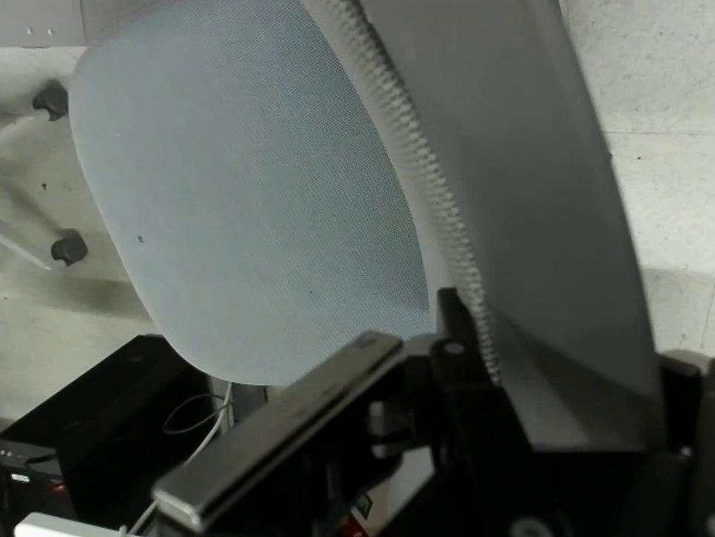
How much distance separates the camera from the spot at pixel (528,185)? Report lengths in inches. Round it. 4
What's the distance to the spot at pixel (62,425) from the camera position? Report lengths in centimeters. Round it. 119
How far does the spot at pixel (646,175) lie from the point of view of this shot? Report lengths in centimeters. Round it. 96
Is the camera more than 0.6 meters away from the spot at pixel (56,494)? Yes
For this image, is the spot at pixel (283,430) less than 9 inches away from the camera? Yes
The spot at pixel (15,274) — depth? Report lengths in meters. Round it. 1.66
